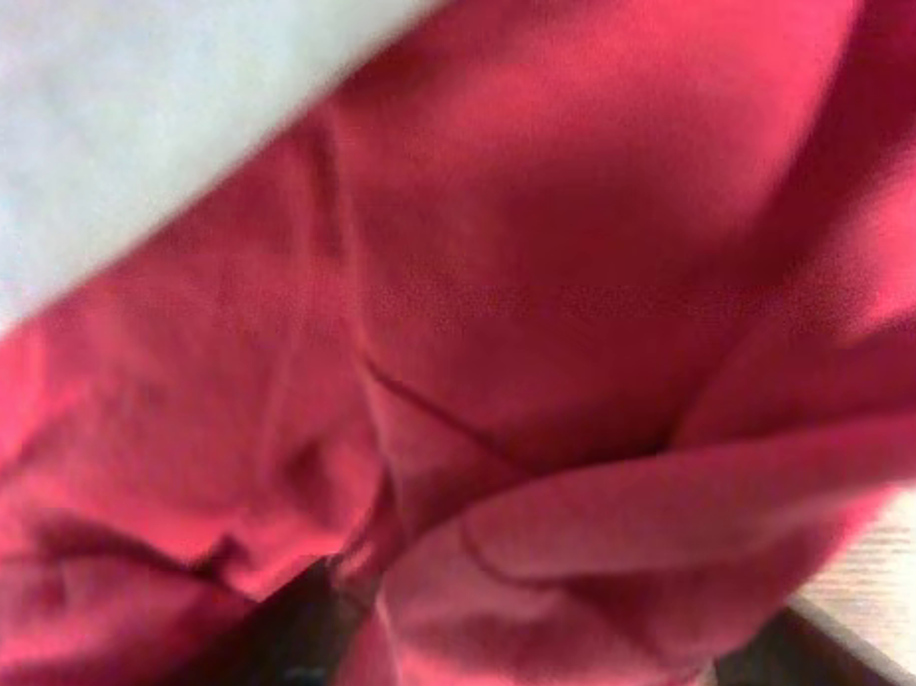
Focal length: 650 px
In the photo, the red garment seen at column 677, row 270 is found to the right of the gripper.
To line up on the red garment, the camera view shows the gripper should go up.
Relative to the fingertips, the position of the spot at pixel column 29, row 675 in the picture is lower.
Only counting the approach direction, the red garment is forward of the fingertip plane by 16 millimeters.
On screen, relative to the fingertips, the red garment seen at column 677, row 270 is higher.
